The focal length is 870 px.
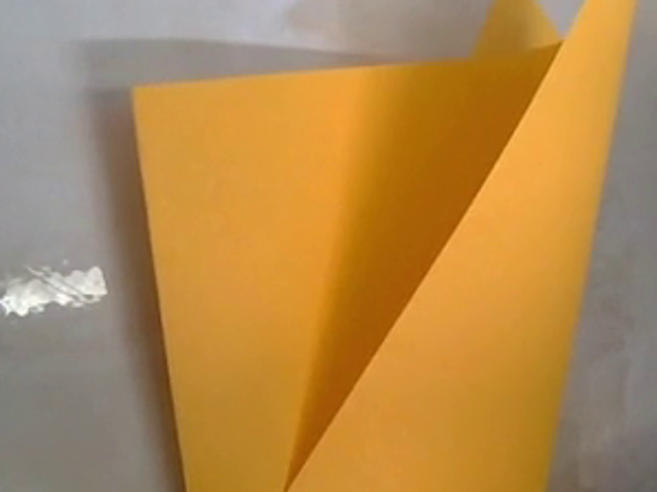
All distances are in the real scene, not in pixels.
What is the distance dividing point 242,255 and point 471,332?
28 mm

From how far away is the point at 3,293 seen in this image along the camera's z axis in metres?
0.07

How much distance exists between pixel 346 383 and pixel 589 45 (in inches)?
1.90

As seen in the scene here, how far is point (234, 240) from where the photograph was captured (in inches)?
3.24

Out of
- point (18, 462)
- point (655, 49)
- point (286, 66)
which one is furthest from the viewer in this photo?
point (655, 49)

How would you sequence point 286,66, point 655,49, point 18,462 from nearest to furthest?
point 18,462 < point 286,66 < point 655,49

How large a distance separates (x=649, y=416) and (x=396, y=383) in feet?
0.24

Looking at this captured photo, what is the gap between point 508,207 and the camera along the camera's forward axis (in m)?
0.10

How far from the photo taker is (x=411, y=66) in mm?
95

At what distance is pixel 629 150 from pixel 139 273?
8.8 cm

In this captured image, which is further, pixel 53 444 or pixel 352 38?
pixel 352 38

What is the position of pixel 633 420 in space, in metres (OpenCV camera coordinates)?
(0.050, 0.028, 0.140)

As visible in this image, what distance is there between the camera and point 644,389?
0.14 m

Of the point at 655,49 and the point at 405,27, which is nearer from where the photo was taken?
the point at 405,27

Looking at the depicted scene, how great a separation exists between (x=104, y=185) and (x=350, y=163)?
0.083 ft

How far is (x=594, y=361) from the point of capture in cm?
13.2

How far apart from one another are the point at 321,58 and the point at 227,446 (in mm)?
43

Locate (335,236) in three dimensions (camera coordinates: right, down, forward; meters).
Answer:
(0.001, -0.001, 0.089)

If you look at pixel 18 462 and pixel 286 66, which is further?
pixel 286 66

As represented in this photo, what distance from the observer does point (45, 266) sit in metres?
0.07

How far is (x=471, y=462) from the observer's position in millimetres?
97

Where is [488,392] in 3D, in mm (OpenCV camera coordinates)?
(18, 17, 97)

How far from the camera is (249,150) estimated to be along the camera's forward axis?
8.4 centimetres
